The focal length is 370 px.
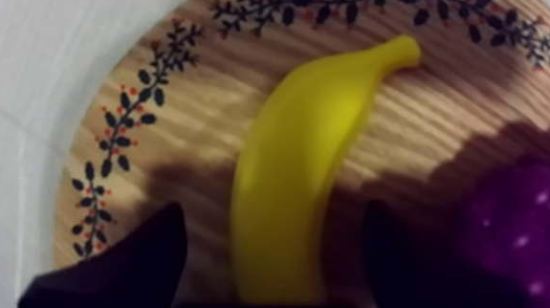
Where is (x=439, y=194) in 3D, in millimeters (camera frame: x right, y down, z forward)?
(64, 16, 136)

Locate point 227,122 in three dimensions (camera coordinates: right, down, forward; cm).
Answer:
(-1.9, -1.2, 14.6)

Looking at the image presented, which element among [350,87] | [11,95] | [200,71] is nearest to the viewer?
[350,87]

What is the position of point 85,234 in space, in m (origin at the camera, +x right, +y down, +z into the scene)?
(-0.091, 0.039, 0.159)

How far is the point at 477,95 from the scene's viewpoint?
125 mm

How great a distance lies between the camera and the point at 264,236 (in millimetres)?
121

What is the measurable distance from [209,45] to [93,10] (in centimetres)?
7.0

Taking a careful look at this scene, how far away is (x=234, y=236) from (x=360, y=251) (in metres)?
0.052

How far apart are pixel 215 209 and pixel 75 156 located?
73 mm

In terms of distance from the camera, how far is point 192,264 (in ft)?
0.509

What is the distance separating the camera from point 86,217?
158mm

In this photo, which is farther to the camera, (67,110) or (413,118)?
(67,110)

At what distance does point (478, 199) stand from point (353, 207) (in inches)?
2.04

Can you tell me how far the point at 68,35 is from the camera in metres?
0.160

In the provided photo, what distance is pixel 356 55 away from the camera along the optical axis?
0.128 m

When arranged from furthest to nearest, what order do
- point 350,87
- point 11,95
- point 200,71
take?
point 11,95, point 200,71, point 350,87

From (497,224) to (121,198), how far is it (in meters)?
0.147

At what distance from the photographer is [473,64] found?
0.124 meters

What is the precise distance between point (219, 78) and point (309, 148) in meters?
0.051

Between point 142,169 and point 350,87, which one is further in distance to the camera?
point 142,169

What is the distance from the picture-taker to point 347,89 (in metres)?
0.118

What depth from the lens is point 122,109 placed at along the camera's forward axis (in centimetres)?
15.2
